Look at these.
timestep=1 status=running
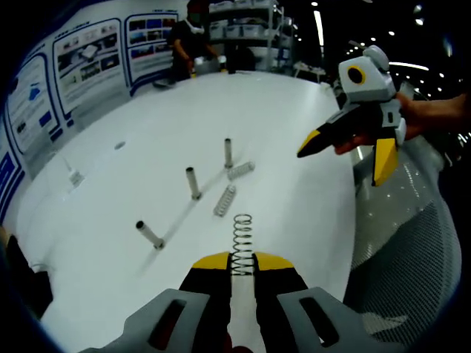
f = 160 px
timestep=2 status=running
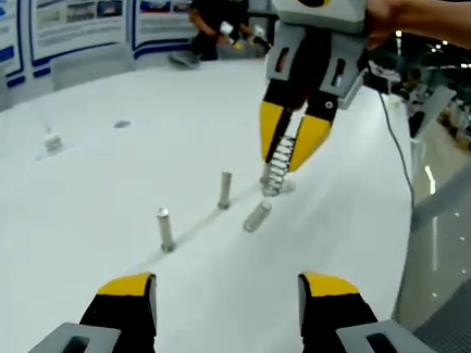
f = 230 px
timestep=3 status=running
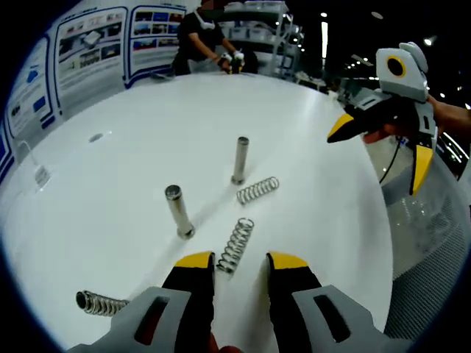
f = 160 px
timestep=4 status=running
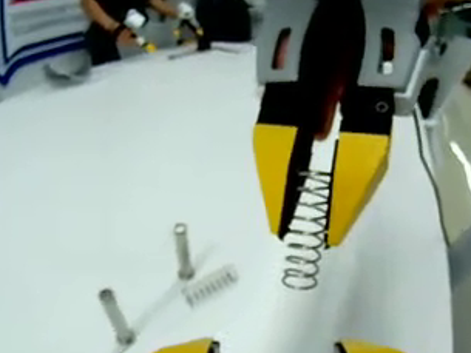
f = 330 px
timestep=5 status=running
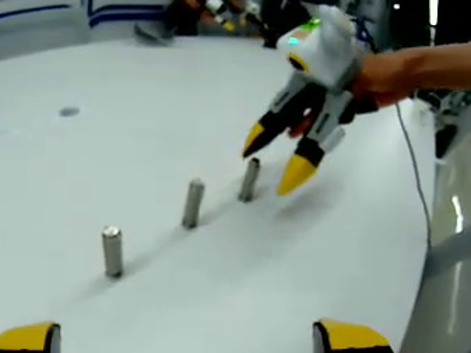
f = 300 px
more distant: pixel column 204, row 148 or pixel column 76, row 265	pixel column 204, row 148
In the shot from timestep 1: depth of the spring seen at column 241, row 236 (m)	0.191
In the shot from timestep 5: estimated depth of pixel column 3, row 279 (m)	0.189
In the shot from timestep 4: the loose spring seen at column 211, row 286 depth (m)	0.280
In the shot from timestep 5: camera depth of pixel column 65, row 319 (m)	0.184
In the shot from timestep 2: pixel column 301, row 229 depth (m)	0.285
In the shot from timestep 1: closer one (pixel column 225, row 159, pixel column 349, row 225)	pixel column 349, row 225
